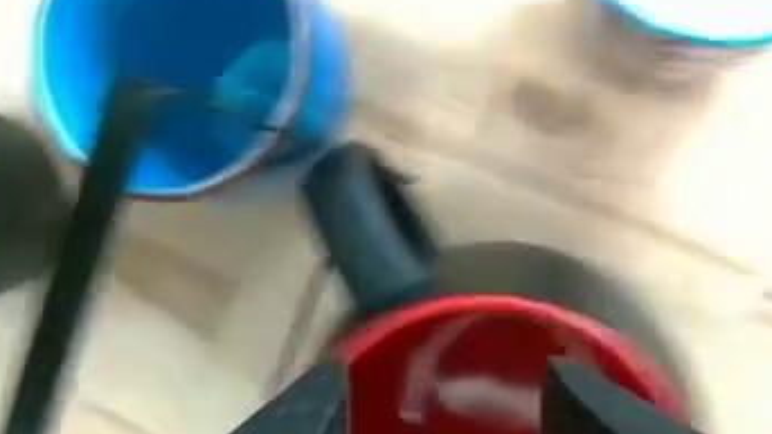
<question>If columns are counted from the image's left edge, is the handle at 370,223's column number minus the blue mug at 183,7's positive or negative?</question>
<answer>Positive.</answer>
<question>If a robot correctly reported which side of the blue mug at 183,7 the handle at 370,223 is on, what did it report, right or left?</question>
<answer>Right.</answer>
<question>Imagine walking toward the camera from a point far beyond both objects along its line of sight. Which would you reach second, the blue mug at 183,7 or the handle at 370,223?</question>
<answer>The handle.</answer>
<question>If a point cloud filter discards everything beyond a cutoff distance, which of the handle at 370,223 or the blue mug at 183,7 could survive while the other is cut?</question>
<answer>The handle.</answer>
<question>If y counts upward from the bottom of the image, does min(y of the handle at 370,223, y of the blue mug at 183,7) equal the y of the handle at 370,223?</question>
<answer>Yes.</answer>
